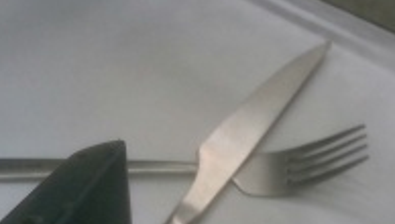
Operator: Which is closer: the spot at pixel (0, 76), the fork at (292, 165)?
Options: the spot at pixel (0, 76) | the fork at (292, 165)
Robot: the fork at (292, 165)
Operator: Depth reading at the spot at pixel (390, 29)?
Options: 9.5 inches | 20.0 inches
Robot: 9.5 inches
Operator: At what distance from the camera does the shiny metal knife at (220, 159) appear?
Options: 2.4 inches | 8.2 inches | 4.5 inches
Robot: 8.2 inches
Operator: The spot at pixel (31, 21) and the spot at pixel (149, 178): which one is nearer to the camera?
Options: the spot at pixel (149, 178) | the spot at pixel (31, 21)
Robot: the spot at pixel (149, 178)
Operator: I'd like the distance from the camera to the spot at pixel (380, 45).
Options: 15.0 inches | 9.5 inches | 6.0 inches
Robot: 9.5 inches
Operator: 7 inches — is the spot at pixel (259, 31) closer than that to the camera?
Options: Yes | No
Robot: No
